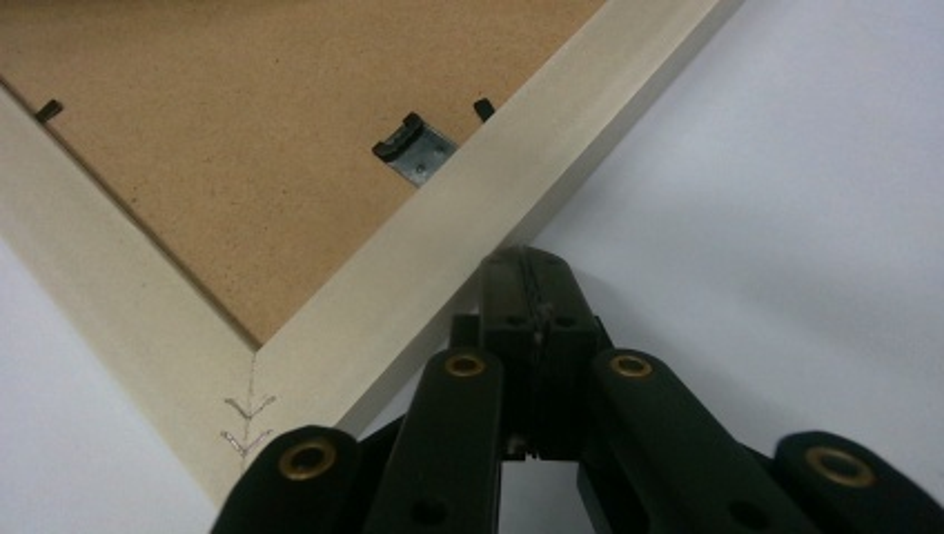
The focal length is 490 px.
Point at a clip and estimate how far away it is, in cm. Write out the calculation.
Position in the image: (413, 145)
Edges: (396, 172), (430, 127)
Size in pixels = √((430 - 396)² + (172 - 127)²) = 56 px
Physical size ≈ 1.9 cm
Distance from the camera = focal length × physical size / size in pixels = 490 × 1.9 / 56 = 16.6 cm
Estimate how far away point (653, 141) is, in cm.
14.5
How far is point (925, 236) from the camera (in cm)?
13.3
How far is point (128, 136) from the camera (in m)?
0.178
